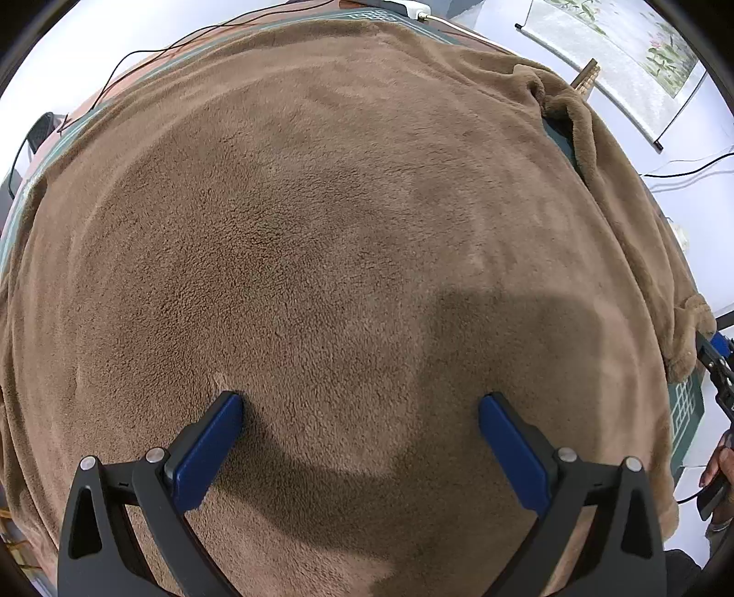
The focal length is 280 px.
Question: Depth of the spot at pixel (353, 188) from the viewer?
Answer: 13.6cm.

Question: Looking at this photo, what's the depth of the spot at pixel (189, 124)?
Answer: 15.3cm.

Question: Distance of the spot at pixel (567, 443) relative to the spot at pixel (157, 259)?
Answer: 24.3cm.

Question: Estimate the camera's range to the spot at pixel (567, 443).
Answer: 10.7cm.

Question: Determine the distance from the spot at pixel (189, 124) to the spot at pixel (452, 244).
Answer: 21.3cm.

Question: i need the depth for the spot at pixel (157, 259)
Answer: 12.4cm.

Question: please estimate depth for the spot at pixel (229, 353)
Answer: 11.4cm.

